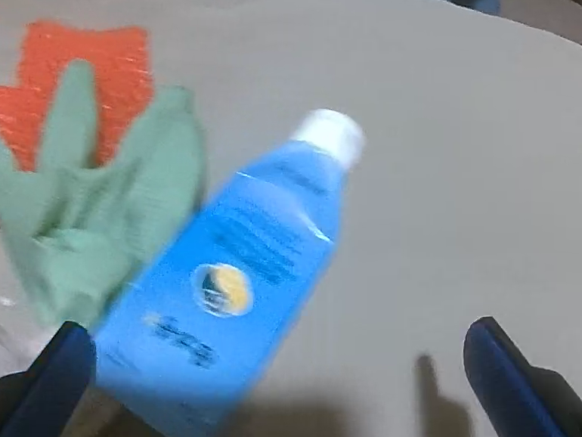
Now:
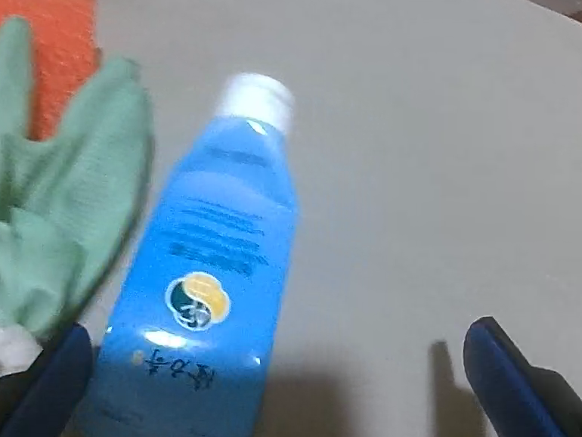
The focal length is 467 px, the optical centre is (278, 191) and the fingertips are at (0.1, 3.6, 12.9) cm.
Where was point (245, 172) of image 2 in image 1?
[299, 193]
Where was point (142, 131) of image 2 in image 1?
[197, 158]
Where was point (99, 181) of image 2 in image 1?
[153, 201]
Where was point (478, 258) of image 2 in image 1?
[494, 273]
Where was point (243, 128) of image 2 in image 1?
[308, 156]
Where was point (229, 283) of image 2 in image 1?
[257, 285]
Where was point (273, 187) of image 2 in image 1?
[321, 216]
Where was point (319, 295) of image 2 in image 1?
[345, 307]
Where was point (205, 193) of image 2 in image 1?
[254, 197]
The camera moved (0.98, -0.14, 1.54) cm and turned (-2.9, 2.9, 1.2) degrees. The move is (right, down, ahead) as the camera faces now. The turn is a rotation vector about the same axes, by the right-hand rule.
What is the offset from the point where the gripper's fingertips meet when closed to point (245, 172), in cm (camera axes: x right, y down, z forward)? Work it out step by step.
In image 1: (299, 193)
Lens distortion: small
With the camera's turn undone = (299, 193) rotated by (2.9, -2.9, -1.2) degrees = (275, 169)
Disparity in x = 275 - 245 = 30 px
Pixels from centre = 275 - 278 = -3 px
Depth = (focal length * move right - pixels from centre * move ahead) / disparity = (467 * 0.98 - (-3) * 1.54) / 30 = (457.66 - (-4.62)) / 30 = 462.28 / 30 = 15.4 cm
Right of the camera = (x - centre x) * depth / focal length = (245 - 278) * 15.4 / 467 = -1.1 cm
Down from the camera = (y - centre y) * depth / focal length = (172 - 191) * 15.4 / 467 = -0.6 cm
From the fingertips = (right, down, depth) - fingertips = (-1.1, -0.6, 15.4) - (0.1, 3.6, 12.9) = (-1.2, -4.2, 2.5) cm
Is that point where the fingertips would close? no
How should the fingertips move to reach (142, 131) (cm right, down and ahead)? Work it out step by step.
In image 1: (197, 158)
Lens distortion: too large to triangulate
Depth by eye ~ 16.6 cm
Right of the camera ~ -5.0 cm
Down from the camera ~ -2.2 cm
From the fingertips = (right, down, depth) - fingertips = (-5.0, -2.2, 16.6) - (0.1, 3.6, 12.9) = (-5.1, -5.8, 3.7) cm
Is that point where the fingertips would close? no
